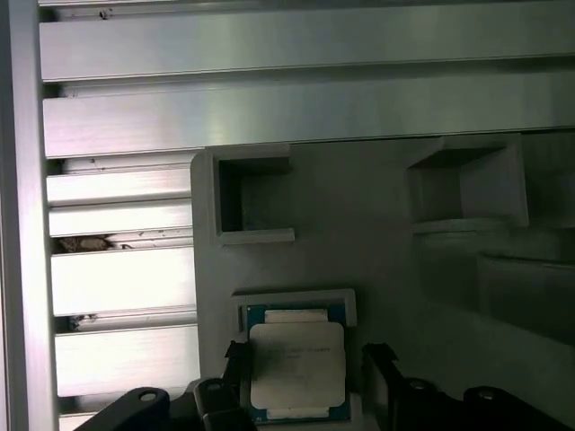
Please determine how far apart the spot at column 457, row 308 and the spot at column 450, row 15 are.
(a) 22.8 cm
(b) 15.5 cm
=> (b) 15.5 cm
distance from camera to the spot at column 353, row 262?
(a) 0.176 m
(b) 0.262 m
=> (a) 0.176 m
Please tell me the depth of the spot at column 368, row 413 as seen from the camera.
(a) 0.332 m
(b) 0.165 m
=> (b) 0.165 m
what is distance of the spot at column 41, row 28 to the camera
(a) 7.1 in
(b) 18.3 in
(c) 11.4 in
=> (a) 7.1 in
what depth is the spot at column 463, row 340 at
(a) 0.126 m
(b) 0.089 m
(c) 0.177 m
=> (c) 0.177 m
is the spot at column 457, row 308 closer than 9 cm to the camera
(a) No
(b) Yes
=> (a) No
